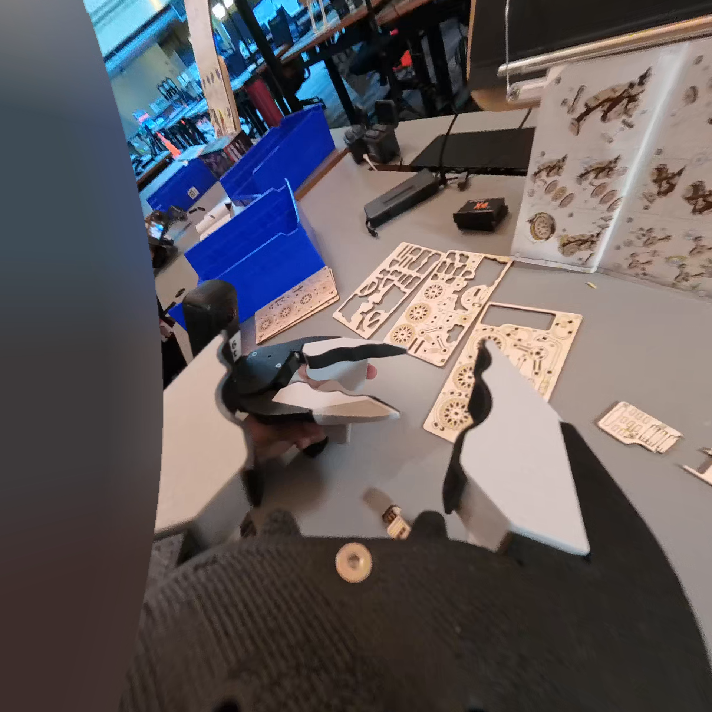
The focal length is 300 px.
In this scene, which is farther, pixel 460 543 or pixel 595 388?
pixel 595 388

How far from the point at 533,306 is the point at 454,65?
2988mm

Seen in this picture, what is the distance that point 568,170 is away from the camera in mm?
271

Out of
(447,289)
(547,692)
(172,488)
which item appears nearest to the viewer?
(547,692)

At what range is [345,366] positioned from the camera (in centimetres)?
29.7

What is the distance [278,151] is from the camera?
74.0cm

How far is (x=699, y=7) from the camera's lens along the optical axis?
19.5 centimetres

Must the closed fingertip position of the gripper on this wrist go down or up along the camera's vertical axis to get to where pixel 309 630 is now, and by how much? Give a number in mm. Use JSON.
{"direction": "down", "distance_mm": 54}

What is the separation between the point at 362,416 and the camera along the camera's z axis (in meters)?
0.219

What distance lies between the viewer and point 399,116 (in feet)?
8.360

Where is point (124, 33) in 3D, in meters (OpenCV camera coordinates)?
(-3.142, -4.370, 4.053)

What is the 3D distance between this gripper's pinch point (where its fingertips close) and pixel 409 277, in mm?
304

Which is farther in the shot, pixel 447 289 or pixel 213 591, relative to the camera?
pixel 447 289

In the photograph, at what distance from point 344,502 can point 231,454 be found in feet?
0.853

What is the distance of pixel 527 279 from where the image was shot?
339 millimetres

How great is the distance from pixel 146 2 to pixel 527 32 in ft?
21.298

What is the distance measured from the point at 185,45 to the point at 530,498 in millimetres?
6726

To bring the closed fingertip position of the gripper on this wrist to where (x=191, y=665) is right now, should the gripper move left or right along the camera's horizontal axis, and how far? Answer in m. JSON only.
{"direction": "left", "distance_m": 0.022}

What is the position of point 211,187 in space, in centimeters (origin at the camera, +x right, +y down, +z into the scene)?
(-64.3, -74.6, 132.6)

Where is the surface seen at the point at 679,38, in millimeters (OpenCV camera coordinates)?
(223, -219, 206)

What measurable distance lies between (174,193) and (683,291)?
5.229 feet

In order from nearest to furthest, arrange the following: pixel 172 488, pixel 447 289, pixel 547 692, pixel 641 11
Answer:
pixel 547 692
pixel 172 488
pixel 641 11
pixel 447 289

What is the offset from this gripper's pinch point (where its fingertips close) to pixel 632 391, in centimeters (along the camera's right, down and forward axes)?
(22.1, 4.3, 8.6)

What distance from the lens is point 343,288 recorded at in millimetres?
489

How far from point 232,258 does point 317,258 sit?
0.266 m

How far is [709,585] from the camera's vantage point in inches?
6.81

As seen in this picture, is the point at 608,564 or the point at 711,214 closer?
the point at 608,564
